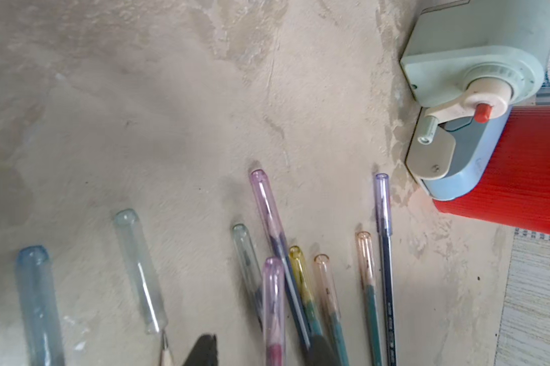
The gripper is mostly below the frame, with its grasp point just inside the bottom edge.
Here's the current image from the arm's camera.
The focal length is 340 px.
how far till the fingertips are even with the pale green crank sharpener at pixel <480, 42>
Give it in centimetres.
About 16.8 centimetres.
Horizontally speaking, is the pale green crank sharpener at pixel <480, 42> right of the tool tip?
yep
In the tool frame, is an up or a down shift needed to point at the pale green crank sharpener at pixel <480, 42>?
Up.
